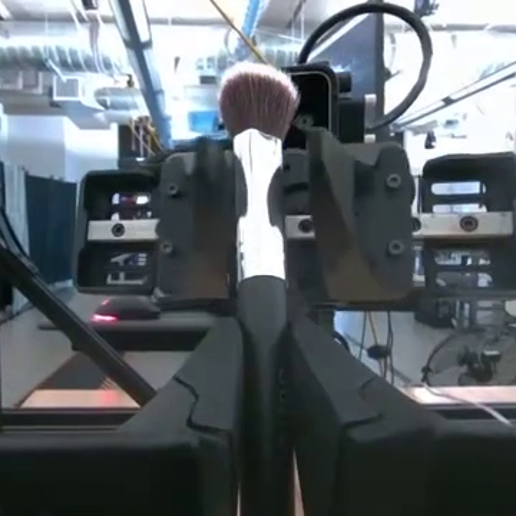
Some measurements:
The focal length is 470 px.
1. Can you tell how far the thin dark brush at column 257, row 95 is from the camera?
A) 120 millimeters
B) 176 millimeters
A) 120 millimeters
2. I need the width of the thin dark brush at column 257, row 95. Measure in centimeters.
2.1 centimeters.
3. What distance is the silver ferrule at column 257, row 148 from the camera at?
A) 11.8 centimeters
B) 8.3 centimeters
A) 11.8 centimeters
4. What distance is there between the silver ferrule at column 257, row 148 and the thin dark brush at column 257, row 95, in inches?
0.6 inches.
